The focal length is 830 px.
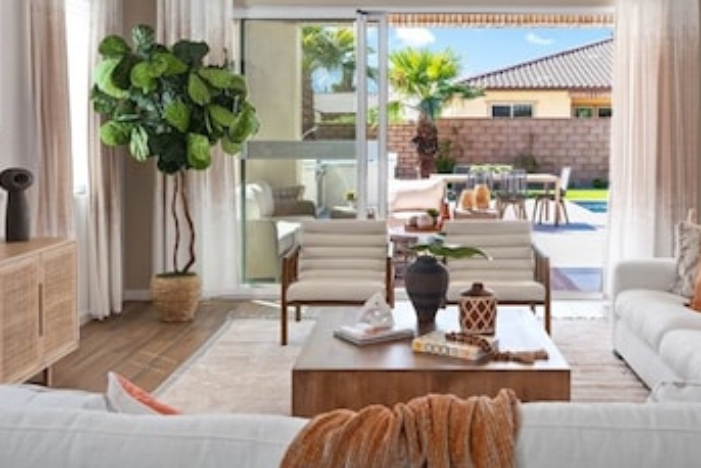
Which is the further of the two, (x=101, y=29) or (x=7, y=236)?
(x=101, y=29)

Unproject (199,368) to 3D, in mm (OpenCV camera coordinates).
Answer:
(-813, 723, 4692)

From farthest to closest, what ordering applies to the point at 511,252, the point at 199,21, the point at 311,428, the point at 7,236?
the point at 199,21 > the point at 511,252 > the point at 7,236 > the point at 311,428

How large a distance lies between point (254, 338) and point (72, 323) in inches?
46.7

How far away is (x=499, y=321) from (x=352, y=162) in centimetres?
278

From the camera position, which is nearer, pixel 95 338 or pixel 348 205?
pixel 95 338

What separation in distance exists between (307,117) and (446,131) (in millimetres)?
6406

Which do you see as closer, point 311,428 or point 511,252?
point 311,428

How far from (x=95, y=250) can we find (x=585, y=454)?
494 cm

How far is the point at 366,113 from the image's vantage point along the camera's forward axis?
632 cm

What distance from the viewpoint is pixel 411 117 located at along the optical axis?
1179cm

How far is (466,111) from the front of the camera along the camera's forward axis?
13.2 m

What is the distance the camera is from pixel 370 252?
5.29 m

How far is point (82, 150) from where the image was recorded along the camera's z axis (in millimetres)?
5926

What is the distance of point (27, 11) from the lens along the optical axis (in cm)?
471

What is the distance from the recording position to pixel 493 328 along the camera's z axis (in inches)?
139

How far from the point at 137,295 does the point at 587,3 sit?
13.4 feet

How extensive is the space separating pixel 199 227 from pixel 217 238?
0.16 metres

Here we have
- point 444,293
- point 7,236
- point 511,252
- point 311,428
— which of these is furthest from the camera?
point 511,252

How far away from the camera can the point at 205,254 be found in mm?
6447

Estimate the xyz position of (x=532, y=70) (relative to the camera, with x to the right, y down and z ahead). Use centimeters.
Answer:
(317, -284, 1405)

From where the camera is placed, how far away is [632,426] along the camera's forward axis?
52.3 inches

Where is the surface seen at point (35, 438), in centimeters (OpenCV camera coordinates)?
(-49, 31, 138)
